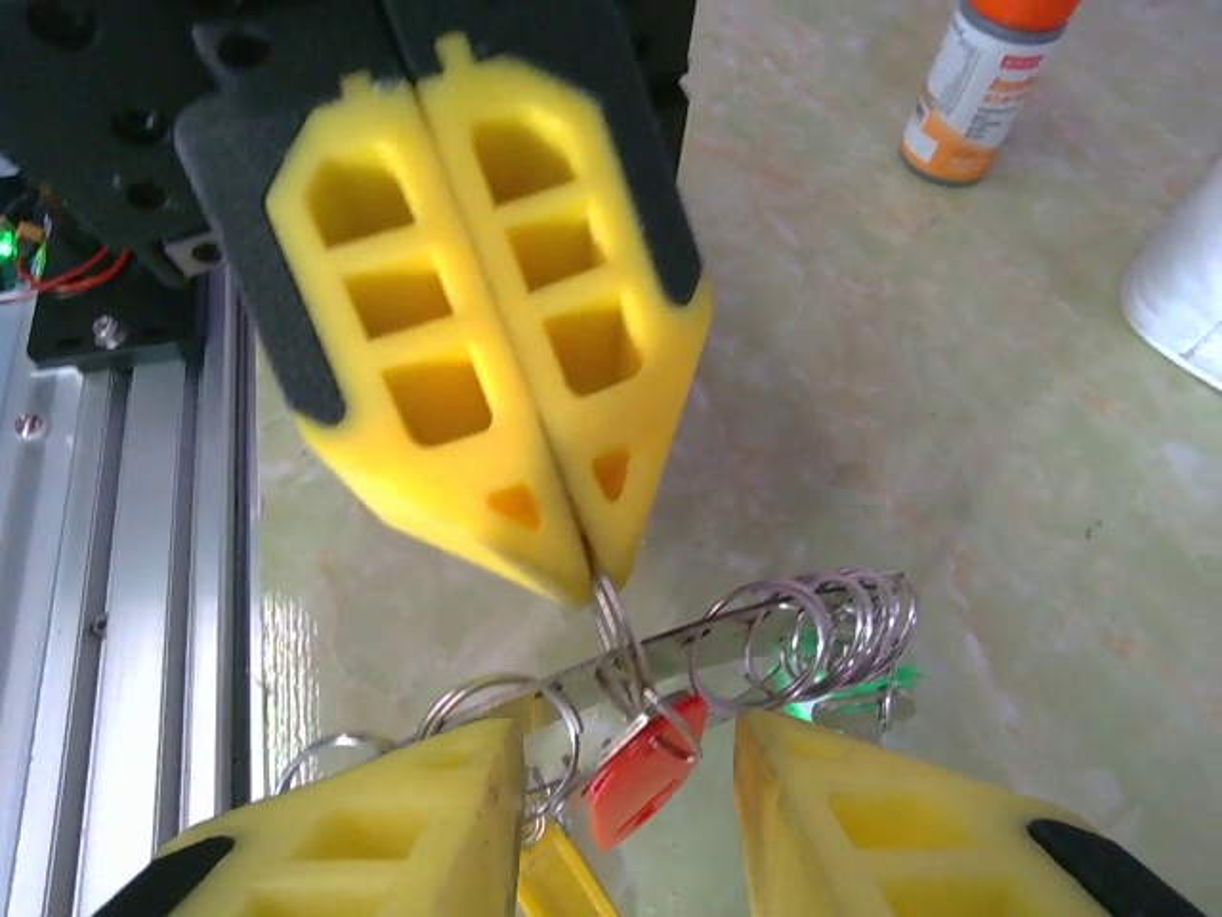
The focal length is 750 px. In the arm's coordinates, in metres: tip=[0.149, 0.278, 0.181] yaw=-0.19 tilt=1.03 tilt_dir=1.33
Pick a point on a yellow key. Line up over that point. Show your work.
Yellow key: at (564, 883)
Going straight down, the gripper lands at: (591, 878)
Error right in the picture ~ -0.009 m
Error up in the picture ~ -0.002 m
Picture right, in the arm's axes = (cos(yaw), sin(yaw)) = (cos(-0.19), sin(-0.19)) = (0.982, -0.189)
Picture up, in the arm's axes = (-sin(yaw), cos(yaw)) = (0.189, 0.982)
Move = error right * picture right + error up * picture up = -0.009 * (0.982, -0.189) + (-0.002) * (0.189, 0.982) = (-0.009, 0.000) m
Goal = tip + move = (0.149, 0.278) + (-0.009, 0.000) = (0.140, 0.278) m
Distance to move = sqrt((-0.009)**2 + 0.000**2) = 0.009 m
Lined up before moving (within 0.02 m)? 0.009 < 0.02, so yes
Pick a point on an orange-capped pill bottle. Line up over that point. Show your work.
Orange-capped pill bottle: at (984, 86)
Going straight down, the gripper lands at: (591, 878)
Error right in the picture ~ 0.196 m
Error up in the picture ~ 0.342 m
Picture right, in the arm's axes = (cos(yaw), sin(yaw)) = (cos(-0.19), sin(-0.19)) = (0.982, -0.189)
Picture up, in the arm's axes = (-sin(yaw), cos(yaw)) = (0.189, 0.982)
Move = error right * picture right + error up * picture up = 0.196 * (0.982, -0.189) + 0.342 * (0.189, 0.982) = (0.257, 0.299) m
Goal = tip + move = (0.149, 0.278) + (0.257, 0.299) = (0.406, 0.577) m
Distance to move = sqrt(0.257**2 + 0.299**2) = 0.394 m
Lined up before moving (within 0.02 m)? 0.394 >= 0.02, so no
